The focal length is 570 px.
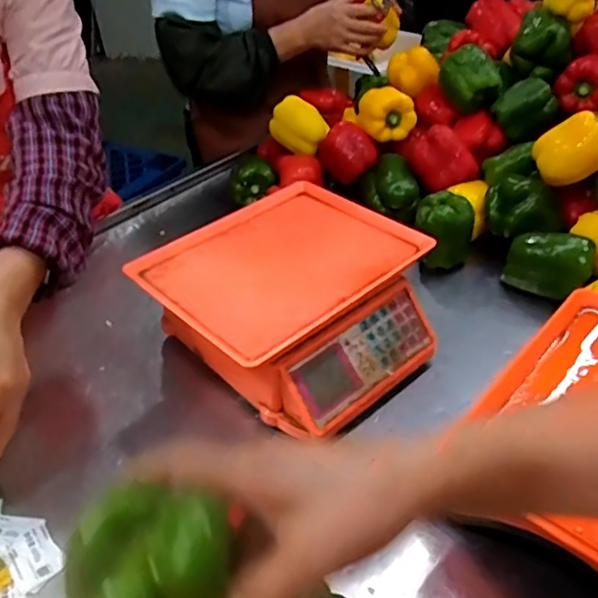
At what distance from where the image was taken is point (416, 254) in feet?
2.234

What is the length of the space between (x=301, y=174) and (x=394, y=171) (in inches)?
5.84

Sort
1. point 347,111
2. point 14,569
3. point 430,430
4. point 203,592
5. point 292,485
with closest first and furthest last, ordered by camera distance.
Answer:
point 203,592 < point 292,485 < point 14,569 < point 430,430 < point 347,111

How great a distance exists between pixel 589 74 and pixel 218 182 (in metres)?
0.622

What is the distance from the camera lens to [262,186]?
958 millimetres

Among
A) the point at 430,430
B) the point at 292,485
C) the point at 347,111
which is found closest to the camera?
the point at 292,485

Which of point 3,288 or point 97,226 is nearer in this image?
point 3,288

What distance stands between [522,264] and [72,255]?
561 mm

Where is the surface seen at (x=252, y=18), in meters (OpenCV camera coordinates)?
(-0.084, -0.504, 1.028)

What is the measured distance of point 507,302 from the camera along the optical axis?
0.784 metres

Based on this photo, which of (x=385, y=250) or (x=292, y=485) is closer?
(x=292, y=485)

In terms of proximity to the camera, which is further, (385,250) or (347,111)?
(347,111)

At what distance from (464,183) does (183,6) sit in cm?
56.3

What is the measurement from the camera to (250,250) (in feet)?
2.360

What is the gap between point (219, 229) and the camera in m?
0.736

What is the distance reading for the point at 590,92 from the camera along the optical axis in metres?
0.864

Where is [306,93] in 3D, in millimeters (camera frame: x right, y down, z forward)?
(13, -367, 1024)

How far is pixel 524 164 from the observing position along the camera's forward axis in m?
0.848

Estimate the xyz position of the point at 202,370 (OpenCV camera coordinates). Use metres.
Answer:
(-0.119, 0.087, 0.702)

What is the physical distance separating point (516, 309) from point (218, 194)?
547 mm

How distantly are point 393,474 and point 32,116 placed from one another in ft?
1.877

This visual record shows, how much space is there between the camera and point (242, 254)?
28.18 inches

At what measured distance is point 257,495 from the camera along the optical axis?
262 millimetres
